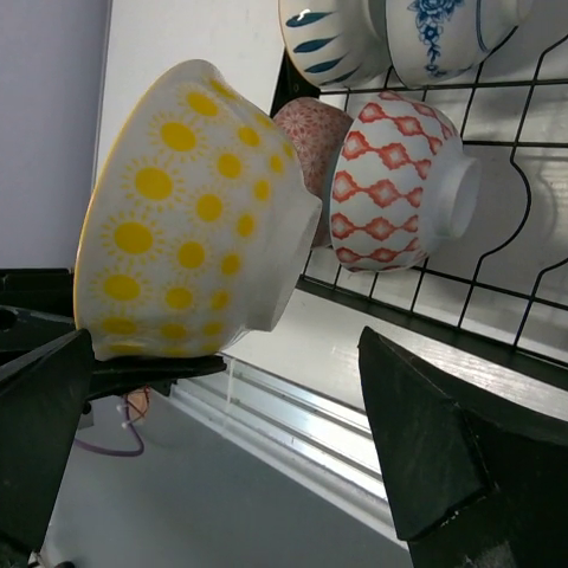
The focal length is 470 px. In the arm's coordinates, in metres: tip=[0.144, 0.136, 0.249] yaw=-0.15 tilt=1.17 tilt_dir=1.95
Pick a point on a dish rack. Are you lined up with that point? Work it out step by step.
Dish rack: pixel (516, 295)
Where the gripper would land if it went straight down: (512, 320)
Offset right in the picture ≈ 0.004 m
Offset up in the picture ≈ 0.016 m
Picture right, in the arm's axes = (cos(yaw), sin(yaw)) = (cos(-0.15), sin(-0.15)) = (0.989, -0.149)
Picture up, in the arm's axes = (-sin(yaw), cos(yaw)) = (0.149, 0.989)
Move = offset right × picture right + offset up × picture up = 0.004 × (0.989, -0.149) + 0.016 × (0.149, 0.989) = (0.006, 0.015) m
New position = tip + move = (0.144, 0.136) + (0.006, 0.015) = (0.150, 0.151) m
Distance to move = √(0.006² + 0.015²) = 0.016 m
Lined up (within 0.02 m)? 0.016 < 0.02, so yes
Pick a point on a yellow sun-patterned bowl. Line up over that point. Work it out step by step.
Yellow sun-patterned bowl: pixel (200, 224)
Where the gripper would land if it went straight down: (512, 320)
Offset right in the picture ≈ 0.006 m (measured parallel to the ground, though from here the point appears left of the landing spot)
Offset up in the picture ≈ 0.034 m
Picture right, in the arm's axes = (cos(yaw), sin(yaw)) = (cos(-0.15), sin(-0.15)) = (0.989, -0.149)
Picture up, in the arm's axes = (-sin(yaw), cos(yaw)) = (0.149, 0.989)
Move = offset right × picture right + offset up × picture up = 0.006 × (0.989, -0.149) + 0.034 × (0.149, 0.989) = (0.011, 0.033) m
New position = tip + move = (0.144, 0.136) + (0.011, 0.033) = (0.155, 0.169) m
Distance to move = √(0.011² + 0.033²) = 0.035 m
Already lined up (within 0.02 m)? 0.035 ≥ 0.02, so no
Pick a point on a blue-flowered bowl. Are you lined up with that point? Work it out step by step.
Blue-flowered bowl: pixel (439, 38)
Where the gripper would land if it went straight down: (512, 320)
Offset right in the picture ≈ -0.002 m
Offset up in the picture ≈ 0.156 m
Picture right, in the arm's axes = (cos(yaw), sin(yaw)) = (cos(-0.15), sin(-0.15)) = (0.989, -0.149)
Picture up, in the arm's axes = (-sin(yaw), cos(yaw)) = (0.149, 0.989)
Move = offset right × picture right + offset up × picture up = -0.002 × (0.989, -0.149) + 0.156 × (0.149, 0.989) = (0.021, 0.155) m
New position = tip + move = (0.144, 0.136) + (0.021, 0.155) = (0.165, 0.291) m
Distance to move = √(0.021² + 0.155²) = 0.156 m
Lined up (within 0.02 m)? 0.156 ≥ 0.02, so no
